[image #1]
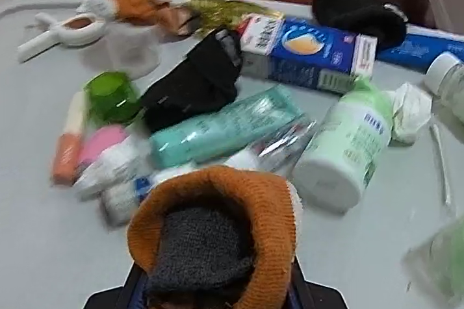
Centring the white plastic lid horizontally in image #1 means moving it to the left.
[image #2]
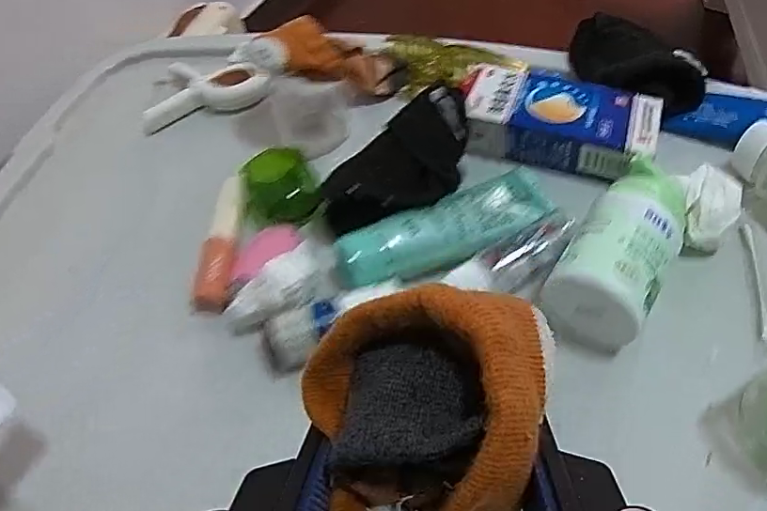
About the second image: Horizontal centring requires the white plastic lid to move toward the left.
